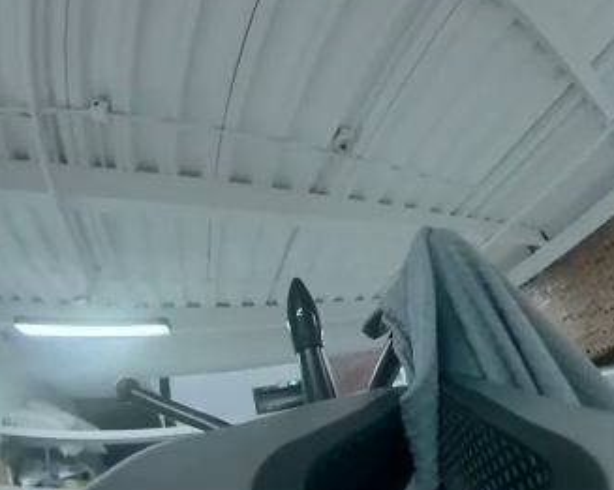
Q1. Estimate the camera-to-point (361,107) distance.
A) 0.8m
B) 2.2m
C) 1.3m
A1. C)

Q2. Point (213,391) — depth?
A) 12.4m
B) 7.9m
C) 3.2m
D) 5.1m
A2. C)

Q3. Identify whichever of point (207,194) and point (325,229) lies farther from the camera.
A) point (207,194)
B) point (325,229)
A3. B)

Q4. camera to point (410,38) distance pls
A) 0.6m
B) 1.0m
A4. B)

